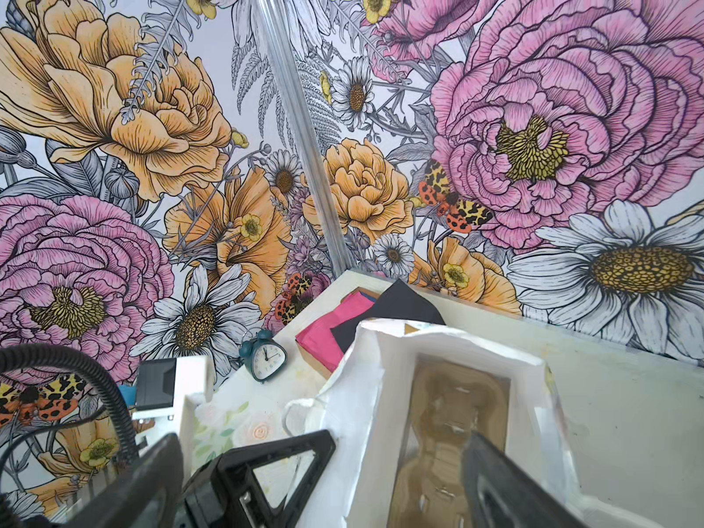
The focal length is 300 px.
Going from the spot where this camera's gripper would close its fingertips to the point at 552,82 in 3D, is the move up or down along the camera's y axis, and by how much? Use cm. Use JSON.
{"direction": "up", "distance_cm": 28.1}

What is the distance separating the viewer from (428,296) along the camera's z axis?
2.423 feet

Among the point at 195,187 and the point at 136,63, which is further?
the point at 195,187

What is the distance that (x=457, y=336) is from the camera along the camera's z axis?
198 mm

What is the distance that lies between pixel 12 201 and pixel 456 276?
0.814 m

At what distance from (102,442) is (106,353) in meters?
0.183

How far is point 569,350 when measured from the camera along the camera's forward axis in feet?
1.778

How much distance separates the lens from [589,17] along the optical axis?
15.41 inches

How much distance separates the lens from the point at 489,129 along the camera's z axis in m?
0.515

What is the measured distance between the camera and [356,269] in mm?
953

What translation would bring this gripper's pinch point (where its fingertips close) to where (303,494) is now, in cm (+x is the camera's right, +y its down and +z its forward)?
(-2.2, 9.1, 10.0)

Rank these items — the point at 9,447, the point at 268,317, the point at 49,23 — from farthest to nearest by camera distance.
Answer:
the point at 268,317 > the point at 9,447 > the point at 49,23

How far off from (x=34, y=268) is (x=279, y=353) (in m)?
0.446

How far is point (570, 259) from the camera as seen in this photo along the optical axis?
0.534m

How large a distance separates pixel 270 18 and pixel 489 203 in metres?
0.580

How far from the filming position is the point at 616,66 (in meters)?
0.398

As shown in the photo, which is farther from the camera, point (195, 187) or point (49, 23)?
point (195, 187)

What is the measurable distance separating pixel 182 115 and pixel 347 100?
1.100 ft

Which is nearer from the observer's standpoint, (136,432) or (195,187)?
(136,432)

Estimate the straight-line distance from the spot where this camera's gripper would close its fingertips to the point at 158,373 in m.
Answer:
0.154

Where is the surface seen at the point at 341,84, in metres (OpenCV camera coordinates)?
(-0.027, -0.353, 0.643)

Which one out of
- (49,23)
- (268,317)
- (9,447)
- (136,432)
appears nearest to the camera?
(136,432)

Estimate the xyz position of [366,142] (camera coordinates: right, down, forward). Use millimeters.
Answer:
(27, -252, 680)

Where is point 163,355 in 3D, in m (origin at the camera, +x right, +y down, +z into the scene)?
(-0.414, 0.188, 0.596)

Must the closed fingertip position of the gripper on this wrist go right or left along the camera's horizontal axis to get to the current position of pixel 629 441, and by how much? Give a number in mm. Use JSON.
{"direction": "right", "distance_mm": 374}

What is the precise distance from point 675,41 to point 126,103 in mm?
734

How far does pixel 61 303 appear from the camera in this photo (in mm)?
454
